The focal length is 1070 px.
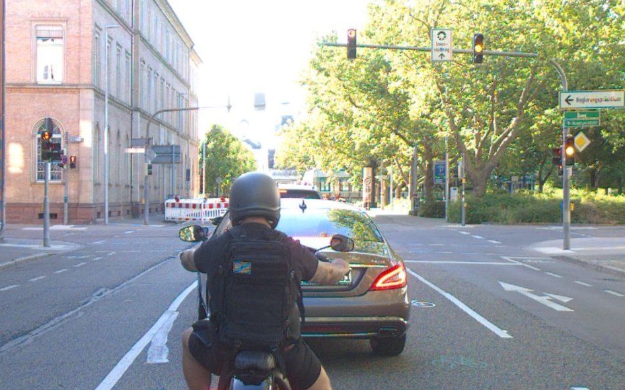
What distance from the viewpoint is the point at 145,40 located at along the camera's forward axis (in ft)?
207

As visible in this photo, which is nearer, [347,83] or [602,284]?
[602,284]

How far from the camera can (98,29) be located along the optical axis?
162 ft

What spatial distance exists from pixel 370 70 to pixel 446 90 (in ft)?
39.4

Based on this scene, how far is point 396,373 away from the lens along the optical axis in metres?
9.19

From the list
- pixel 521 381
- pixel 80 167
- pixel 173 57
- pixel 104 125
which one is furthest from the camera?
pixel 173 57

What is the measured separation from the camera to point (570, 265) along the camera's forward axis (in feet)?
80.2

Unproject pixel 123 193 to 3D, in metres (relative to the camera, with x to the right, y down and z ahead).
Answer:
(-10.12, -0.07, 57.12)

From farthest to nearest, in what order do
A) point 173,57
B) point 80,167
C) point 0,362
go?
point 173,57
point 80,167
point 0,362

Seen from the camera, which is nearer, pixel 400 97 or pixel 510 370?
pixel 510 370

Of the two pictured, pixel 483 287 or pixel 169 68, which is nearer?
pixel 483 287

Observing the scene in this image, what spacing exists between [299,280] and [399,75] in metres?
56.5

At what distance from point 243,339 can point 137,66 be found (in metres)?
57.0

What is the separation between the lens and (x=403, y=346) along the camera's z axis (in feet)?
32.9

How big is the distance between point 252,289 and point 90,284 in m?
13.9

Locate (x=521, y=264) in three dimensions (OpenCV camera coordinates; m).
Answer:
(4.72, 1.50, 24.11)

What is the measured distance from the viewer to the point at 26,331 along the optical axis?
1220 centimetres

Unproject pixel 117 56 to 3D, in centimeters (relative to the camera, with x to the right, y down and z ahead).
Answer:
(-1028, -697, 5627)

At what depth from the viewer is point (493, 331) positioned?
11.9 m

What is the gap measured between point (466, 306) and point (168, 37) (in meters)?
64.1

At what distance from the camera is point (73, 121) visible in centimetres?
4813

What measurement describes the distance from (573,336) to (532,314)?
2.19 meters

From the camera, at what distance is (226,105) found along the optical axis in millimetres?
51817
